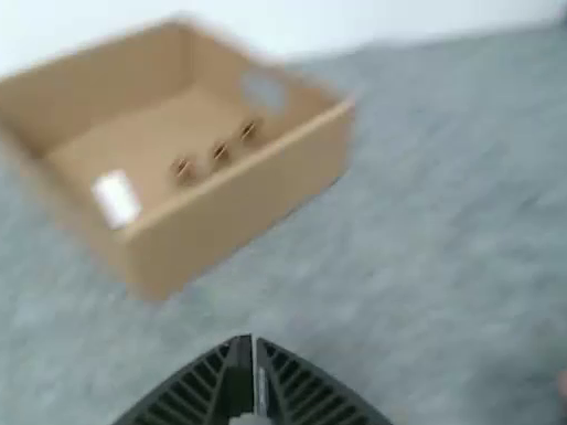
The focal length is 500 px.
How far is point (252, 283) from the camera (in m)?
0.319
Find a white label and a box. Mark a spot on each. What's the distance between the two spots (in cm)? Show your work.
White label: pixel (114, 192), depth ≈ 36.4 cm
Box: pixel (220, 140), depth ≈ 41.4 cm
Gap in the image plane ≈ 8.7 cm
Depth gap = 41.4 - 36.4 = 5.0 cm
Distance = sqrt(gap in the image plane^2 + depth gap^2) = sqrt(8.7^2 + 5.0^2) = 10.0 cm
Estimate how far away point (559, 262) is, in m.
0.342
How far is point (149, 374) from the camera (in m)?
0.274
